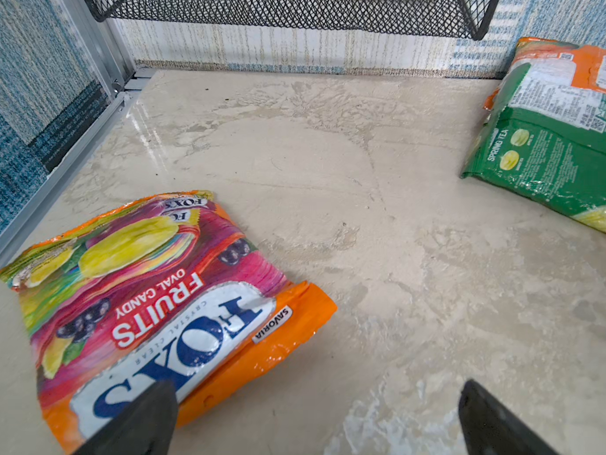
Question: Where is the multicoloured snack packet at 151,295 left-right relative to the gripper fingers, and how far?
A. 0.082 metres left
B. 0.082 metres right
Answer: A.

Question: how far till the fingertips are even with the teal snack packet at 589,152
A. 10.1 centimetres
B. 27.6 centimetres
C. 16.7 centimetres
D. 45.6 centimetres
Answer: C.

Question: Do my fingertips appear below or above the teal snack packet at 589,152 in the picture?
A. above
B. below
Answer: B.

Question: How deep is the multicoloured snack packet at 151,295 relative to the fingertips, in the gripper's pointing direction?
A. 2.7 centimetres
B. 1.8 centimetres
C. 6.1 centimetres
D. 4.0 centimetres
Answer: C.

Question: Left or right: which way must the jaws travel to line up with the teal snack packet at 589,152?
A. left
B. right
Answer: B.

